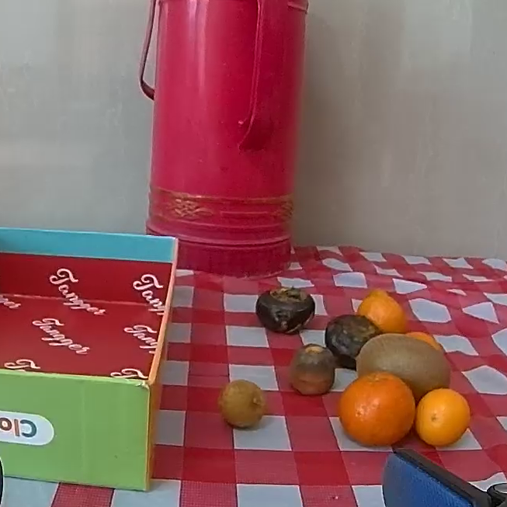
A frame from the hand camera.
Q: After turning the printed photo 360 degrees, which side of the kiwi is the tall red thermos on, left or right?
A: left
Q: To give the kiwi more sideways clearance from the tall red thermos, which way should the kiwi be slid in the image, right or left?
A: right
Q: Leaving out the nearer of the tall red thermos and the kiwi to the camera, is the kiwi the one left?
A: no
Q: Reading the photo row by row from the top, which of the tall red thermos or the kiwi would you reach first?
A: the tall red thermos
